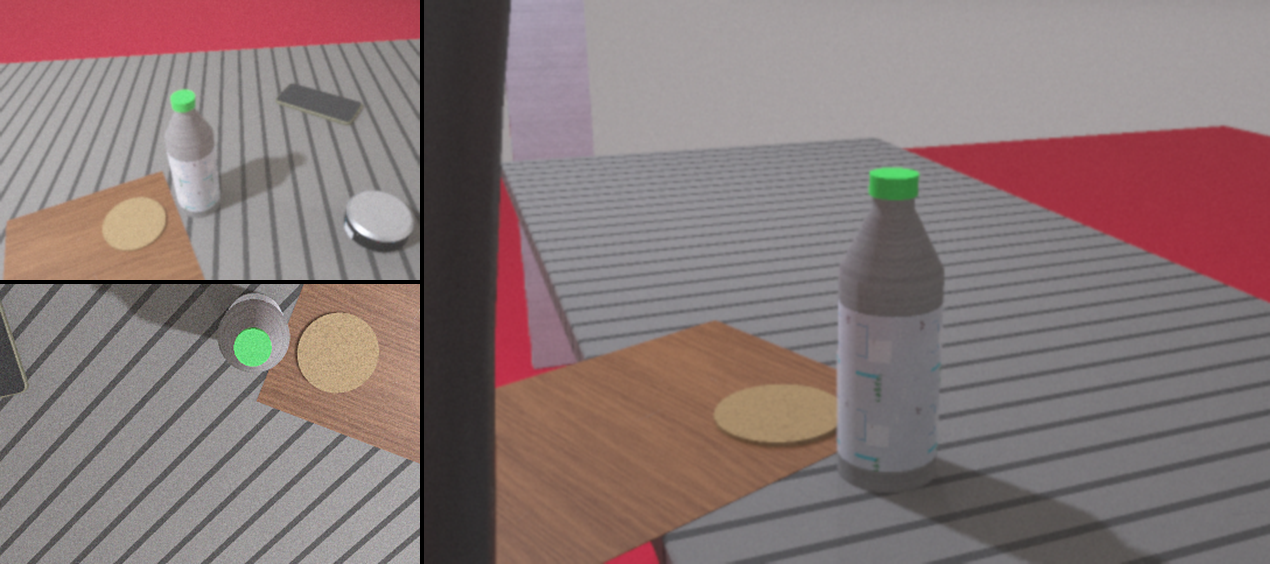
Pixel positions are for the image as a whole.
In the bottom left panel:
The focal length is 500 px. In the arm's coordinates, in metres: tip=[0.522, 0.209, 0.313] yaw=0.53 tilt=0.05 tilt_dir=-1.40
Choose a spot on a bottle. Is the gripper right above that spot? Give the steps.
Bottle: at (253, 339)
Where the gripper would land: (243, 351)
Error right in the image ≈ 0.008 m
Error up in the image ≈ 0.009 m
Image right, in the arm's axes = (cos(yaw), sin(yaw)) = (cos(0.53), sin(0.53)) = (0.863, 0.506)
Image up, in the arm's axes = (-sin(yaw), cos(yaw)) = (-0.506, 0.863)
Move = error right × image right + error up × image up = 0.008 × (0.863, 0.506) + 0.009 × (-0.506, 0.863) = (0.002, 0.012) m
Target = tip + move = (0.522, 0.209) + (0.002, 0.012) = (0.524, 0.221) m
Length of the move = √(0.002² + 0.012²) = 0.012 m
Lined up (within 0.02 m)? 0.012 < 0.02, so yes
